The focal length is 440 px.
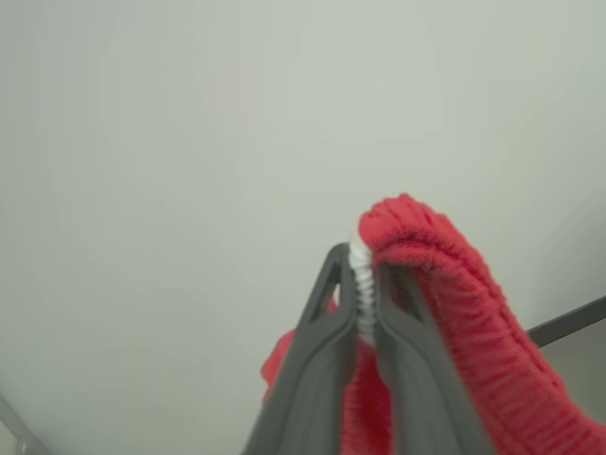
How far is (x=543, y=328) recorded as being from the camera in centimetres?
75.9

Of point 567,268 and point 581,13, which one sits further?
point 567,268

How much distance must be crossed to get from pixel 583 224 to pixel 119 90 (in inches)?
29.61

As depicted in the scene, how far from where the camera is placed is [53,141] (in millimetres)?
594

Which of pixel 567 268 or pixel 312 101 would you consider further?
pixel 567 268

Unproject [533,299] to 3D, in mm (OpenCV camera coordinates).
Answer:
(417, 135, 745)

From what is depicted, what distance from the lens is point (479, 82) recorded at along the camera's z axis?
0.600 meters

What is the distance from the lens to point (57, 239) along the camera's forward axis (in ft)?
2.093

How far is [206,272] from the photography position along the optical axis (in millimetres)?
672

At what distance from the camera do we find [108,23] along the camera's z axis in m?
0.548

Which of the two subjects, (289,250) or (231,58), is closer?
(231,58)

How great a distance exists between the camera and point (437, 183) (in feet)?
2.139

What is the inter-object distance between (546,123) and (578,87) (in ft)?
0.251

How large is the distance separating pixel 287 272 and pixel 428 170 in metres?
0.268

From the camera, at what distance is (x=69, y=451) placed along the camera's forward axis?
74.7 cm

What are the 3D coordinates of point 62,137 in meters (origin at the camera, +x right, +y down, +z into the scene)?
(-0.304, -0.116, 0.593)

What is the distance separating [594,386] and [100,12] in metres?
0.893

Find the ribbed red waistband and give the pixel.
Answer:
(496,386)
